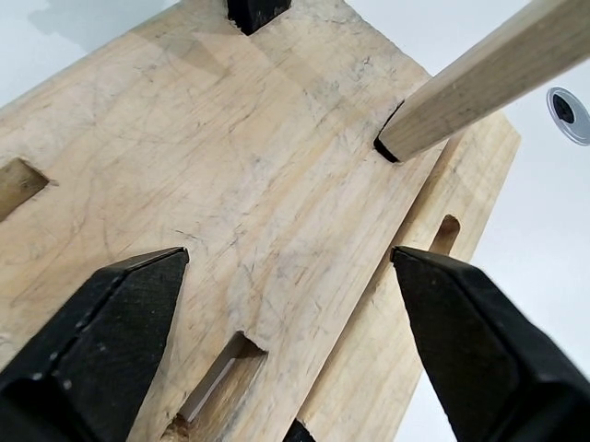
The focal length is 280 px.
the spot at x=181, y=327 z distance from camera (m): 0.095
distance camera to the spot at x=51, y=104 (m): 0.100
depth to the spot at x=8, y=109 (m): 0.096
